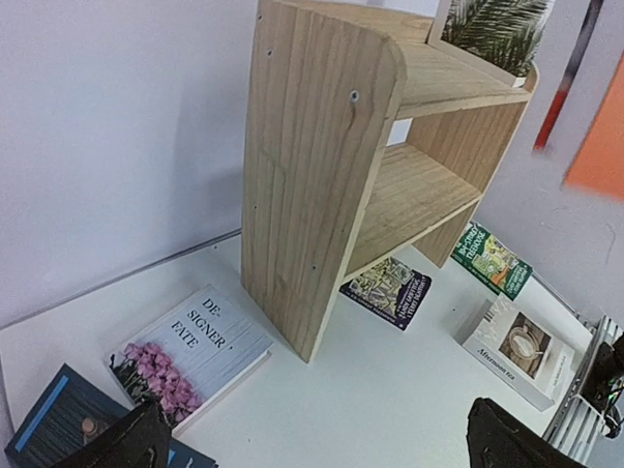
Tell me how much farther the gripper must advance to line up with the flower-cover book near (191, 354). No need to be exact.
I'd say 0.30 metres.

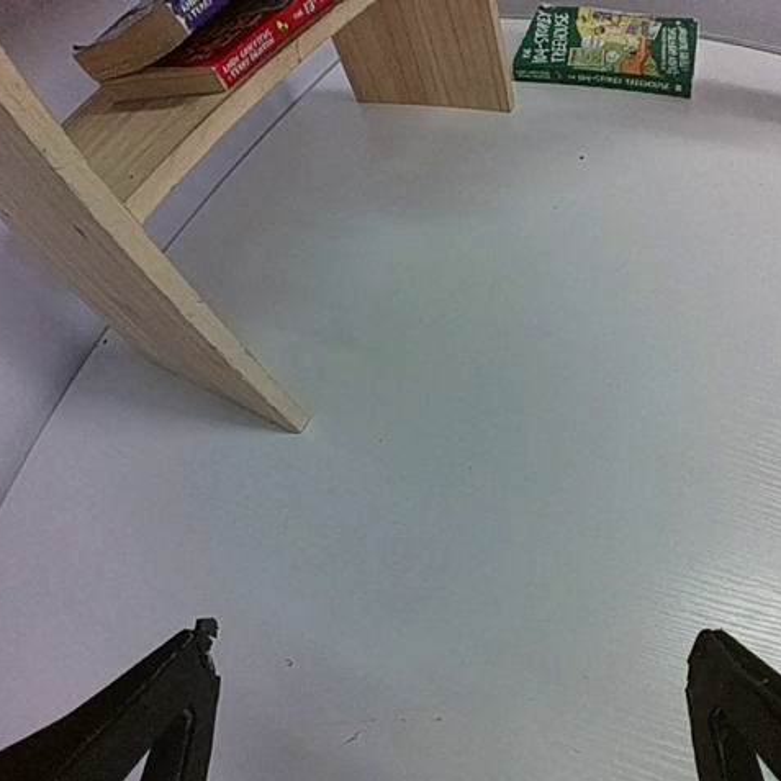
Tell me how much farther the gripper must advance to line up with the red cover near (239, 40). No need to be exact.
I'd say 0.24 metres.

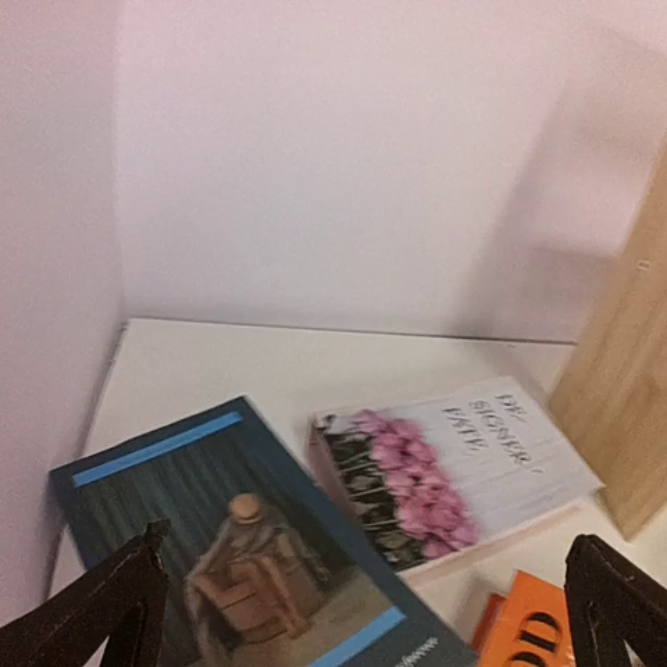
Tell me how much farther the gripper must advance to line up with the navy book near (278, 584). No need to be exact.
I'd say 0.11 metres.

